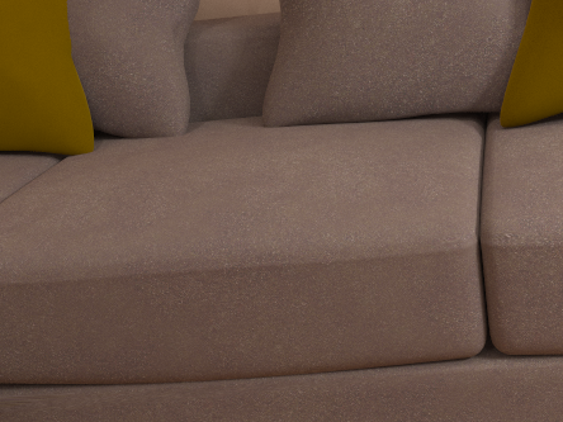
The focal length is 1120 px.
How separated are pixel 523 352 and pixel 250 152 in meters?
0.75

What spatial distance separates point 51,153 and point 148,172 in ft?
1.70

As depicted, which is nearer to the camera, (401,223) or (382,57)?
(401,223)

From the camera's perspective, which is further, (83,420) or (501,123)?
(501,123)

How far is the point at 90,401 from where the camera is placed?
2045 mm

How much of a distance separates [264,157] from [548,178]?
594 millimetres

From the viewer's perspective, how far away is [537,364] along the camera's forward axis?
187 centimetres

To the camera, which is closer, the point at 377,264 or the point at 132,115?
the point at 377,264

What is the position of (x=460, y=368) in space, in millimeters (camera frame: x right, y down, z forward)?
(305, 267, 1895)

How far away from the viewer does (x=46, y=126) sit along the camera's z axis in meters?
2.66

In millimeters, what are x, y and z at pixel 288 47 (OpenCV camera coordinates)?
(17, -380, 2611)

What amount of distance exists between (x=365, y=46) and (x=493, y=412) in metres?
0.92

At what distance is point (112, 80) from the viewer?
271 cm

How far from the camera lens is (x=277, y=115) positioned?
2.60m

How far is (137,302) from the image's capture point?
195 centimetres

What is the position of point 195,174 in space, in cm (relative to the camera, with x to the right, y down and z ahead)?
(-17, -7, 222)

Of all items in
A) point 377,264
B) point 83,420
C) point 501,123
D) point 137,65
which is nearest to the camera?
point 377,264

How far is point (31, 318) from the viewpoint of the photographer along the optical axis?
2000mm

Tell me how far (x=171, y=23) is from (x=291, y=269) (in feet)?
3.49

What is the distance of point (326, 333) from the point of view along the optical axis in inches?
75.0

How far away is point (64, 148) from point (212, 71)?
16.7 inches

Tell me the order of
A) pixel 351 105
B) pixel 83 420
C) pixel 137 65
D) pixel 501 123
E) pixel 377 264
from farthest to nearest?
1. pixel 137 65
2. pixel 351 105
3. pixel 501 123
4. pixel 83 420
5. pixel 377 264

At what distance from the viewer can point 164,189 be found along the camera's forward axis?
7.09 ft
